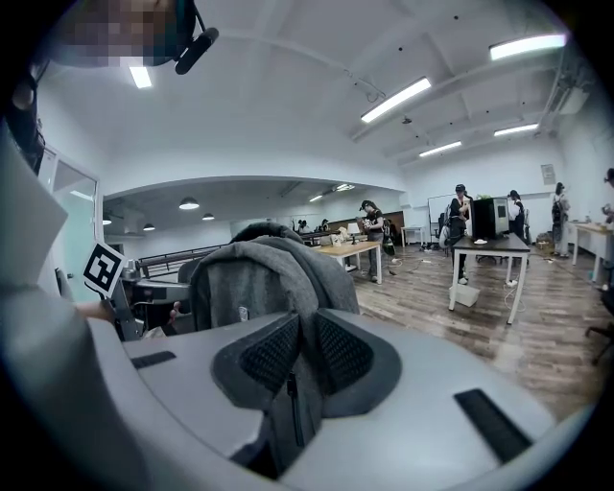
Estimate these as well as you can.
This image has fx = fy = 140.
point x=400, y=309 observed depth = 158.0 cm
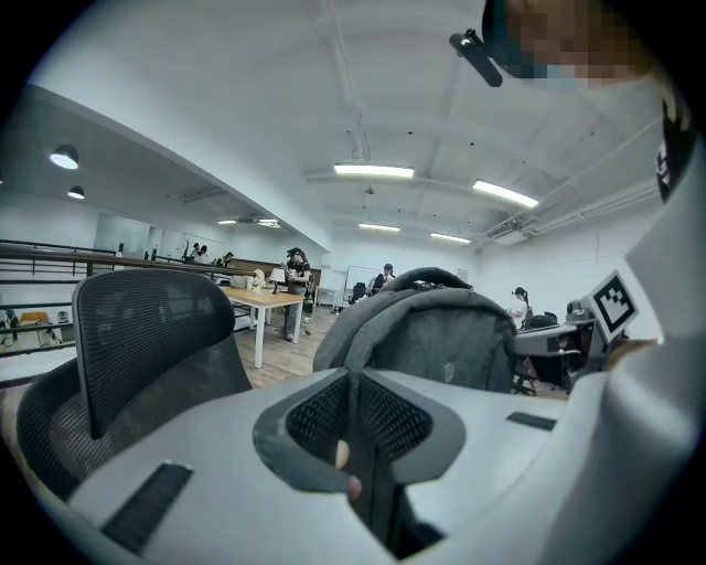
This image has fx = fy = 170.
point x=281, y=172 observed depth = 296.9 cm
